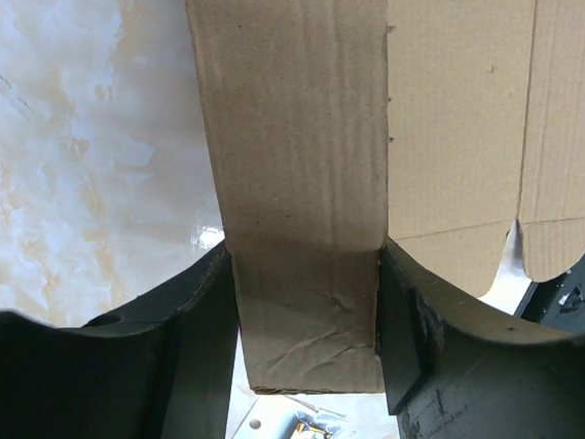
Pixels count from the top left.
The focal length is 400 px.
[request] What's the straight-line gap from fingertip to the cardboard strip near <287, 20>? Report lengths in centimeters.
[reply] 8.0
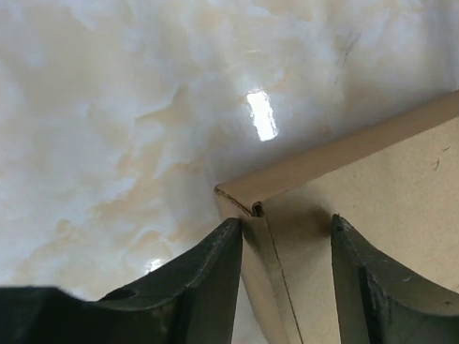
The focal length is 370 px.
[request] What's the straight-line gap from fingertip to the cardboard near <412, 179>? Report lengths in centimeters.
[reply] 6.4
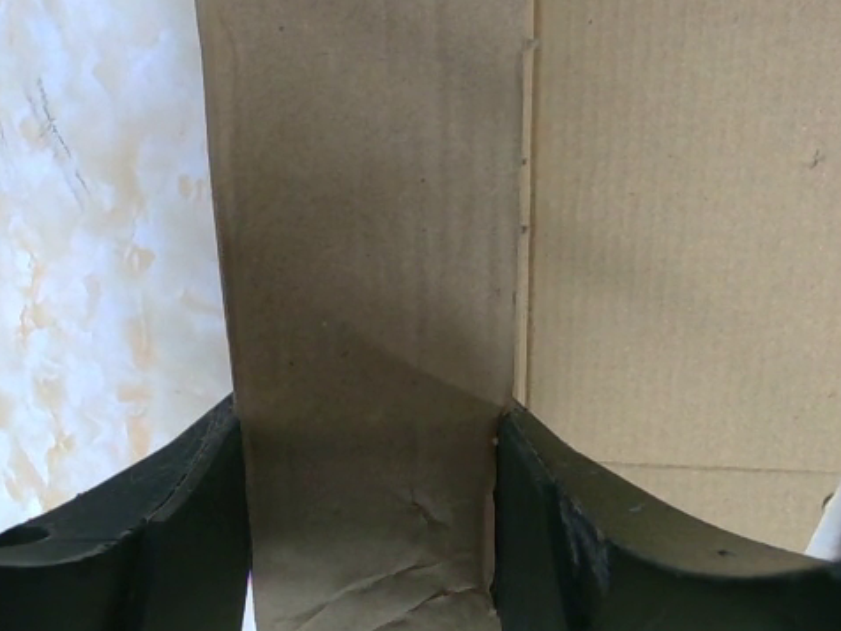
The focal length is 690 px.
[request] What's the straight-line gap from fingertip to the cardboard strip near <361, 18>? Report lengths in centimeters.
[reply] 8.0
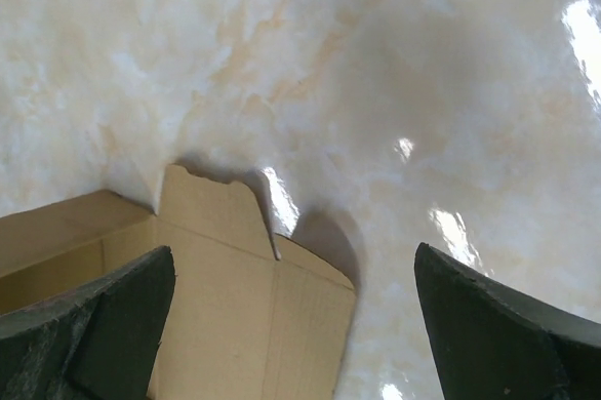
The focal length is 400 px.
[request] What's the straight-line gap from fingertip to the cardboard near <249, 356>? Report lengths in centimeters.
[reply] 15.4
